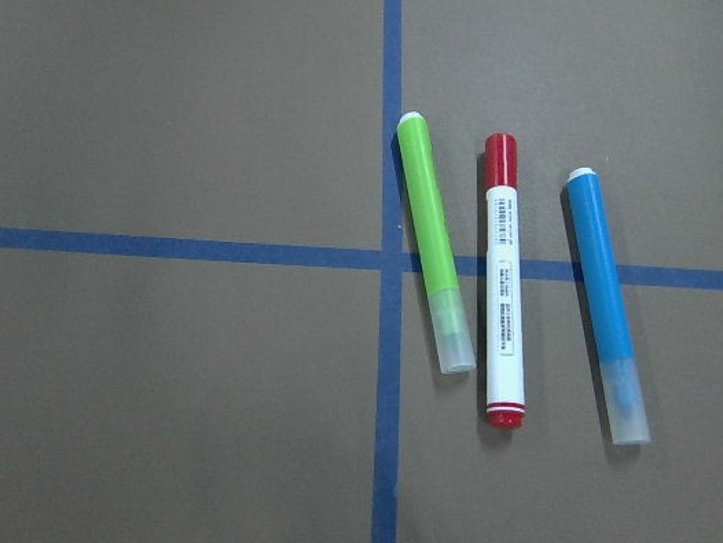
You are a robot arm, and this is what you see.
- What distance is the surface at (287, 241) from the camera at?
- 302 millimeters
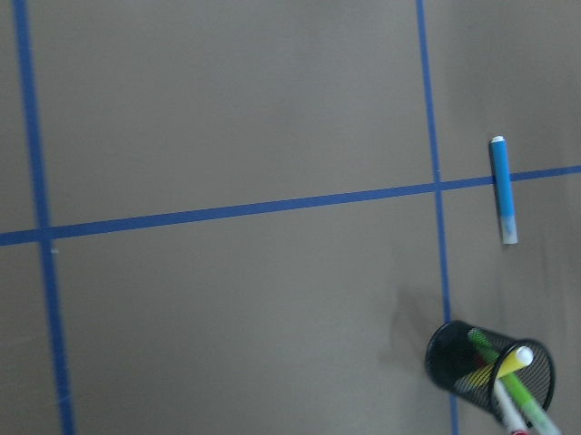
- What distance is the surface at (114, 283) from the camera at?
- 357 millimeters
